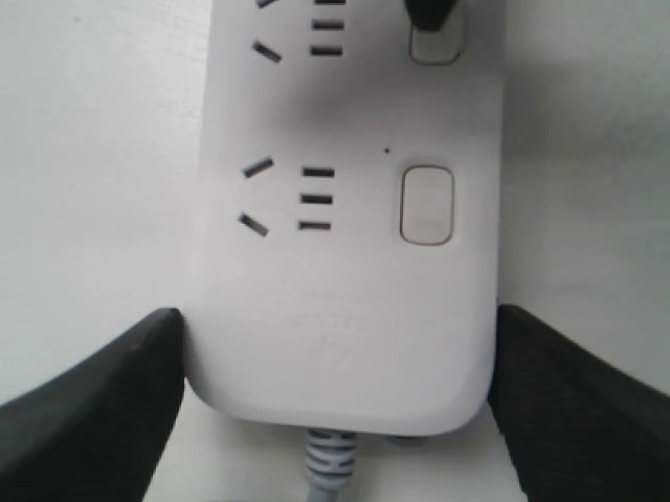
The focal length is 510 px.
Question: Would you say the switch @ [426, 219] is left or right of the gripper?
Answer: Right.

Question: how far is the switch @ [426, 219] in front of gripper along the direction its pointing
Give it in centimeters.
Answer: Approx. 0.5 cm.

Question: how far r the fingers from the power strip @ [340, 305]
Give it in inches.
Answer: Approx. 0.7 in.

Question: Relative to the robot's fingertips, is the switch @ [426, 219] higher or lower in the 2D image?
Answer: Higher.

